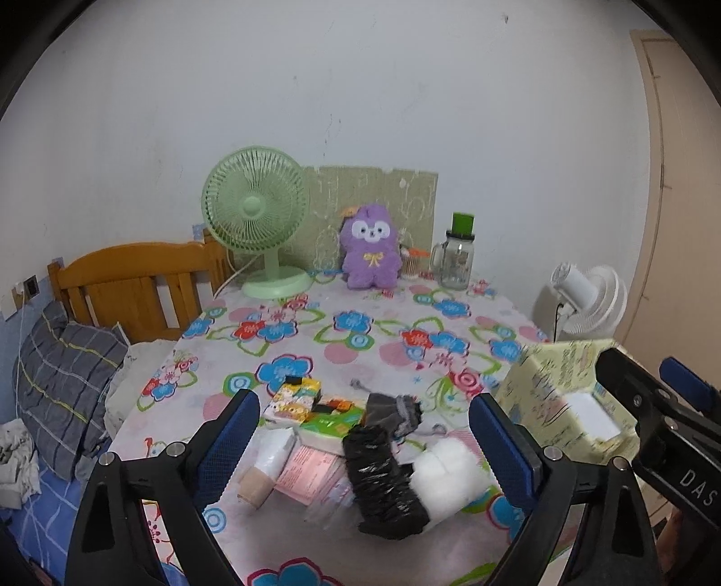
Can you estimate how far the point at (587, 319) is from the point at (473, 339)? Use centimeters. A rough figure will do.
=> approx. 53 cm
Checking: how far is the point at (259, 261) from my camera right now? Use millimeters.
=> approx. 740 mm
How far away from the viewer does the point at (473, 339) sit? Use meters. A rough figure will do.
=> approx. 0.47 m
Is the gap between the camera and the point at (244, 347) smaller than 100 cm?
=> yep
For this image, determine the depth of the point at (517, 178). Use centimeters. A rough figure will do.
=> approx. 67 cm
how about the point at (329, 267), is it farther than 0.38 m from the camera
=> yep
